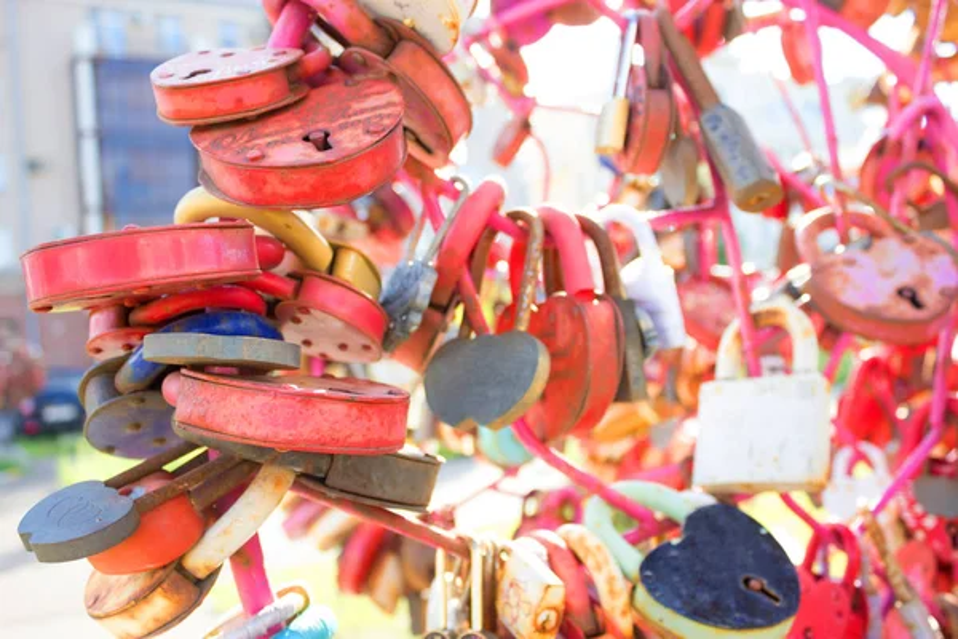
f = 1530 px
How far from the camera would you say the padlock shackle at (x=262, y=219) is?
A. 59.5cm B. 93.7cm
A
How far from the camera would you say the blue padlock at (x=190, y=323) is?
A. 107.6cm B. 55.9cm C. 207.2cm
B
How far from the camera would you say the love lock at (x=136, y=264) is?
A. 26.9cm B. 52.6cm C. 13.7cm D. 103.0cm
B
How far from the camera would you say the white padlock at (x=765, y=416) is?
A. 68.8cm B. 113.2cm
A
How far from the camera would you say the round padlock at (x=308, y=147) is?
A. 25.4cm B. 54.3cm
B
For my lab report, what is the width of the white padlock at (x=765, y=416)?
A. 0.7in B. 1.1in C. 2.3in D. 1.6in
C
